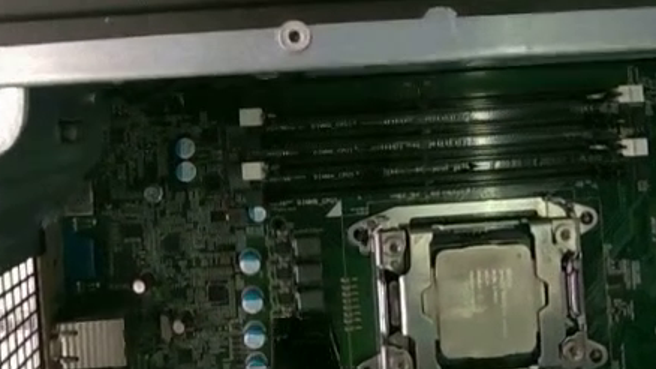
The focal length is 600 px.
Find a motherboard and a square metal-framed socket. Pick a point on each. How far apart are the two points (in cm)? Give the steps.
Motherboard: pixel (526, 233), depth ≈ 23.6 cm
Square metal-framed socket: pixel (480, 282), depth ≈ 23.2 cm
Difference across the image ≈ 2.7 cm
Depth difference = 23.6 - 23.2 = 0.4 cm
Total distance = √(difference across the image² + depth difference²) = √(2.7² + 0.4²) = 2.7 cm
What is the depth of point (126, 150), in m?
0.238
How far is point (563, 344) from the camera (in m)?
0.234
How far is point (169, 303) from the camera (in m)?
0.237
